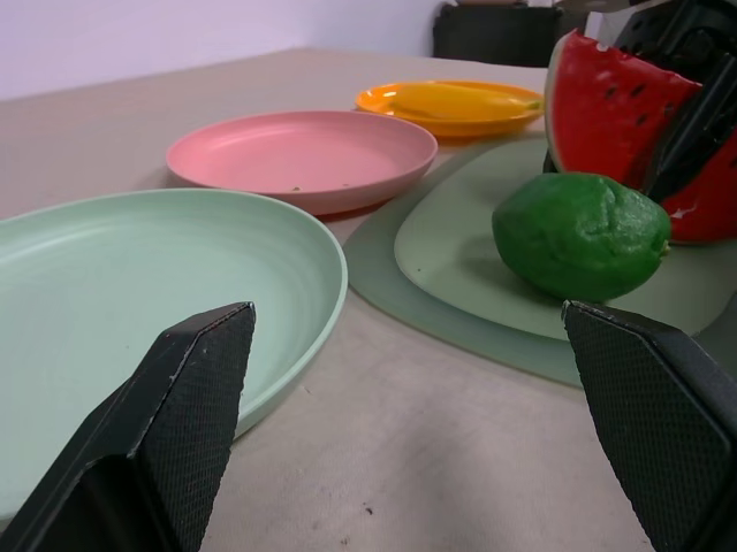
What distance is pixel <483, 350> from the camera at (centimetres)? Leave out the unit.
17.0

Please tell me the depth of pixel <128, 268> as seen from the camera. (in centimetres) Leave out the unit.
21.5

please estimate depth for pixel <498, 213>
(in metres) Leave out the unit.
0.193

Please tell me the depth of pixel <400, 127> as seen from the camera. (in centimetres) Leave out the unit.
36.0

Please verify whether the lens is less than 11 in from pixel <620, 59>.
Yes

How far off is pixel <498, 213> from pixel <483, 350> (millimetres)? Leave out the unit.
60

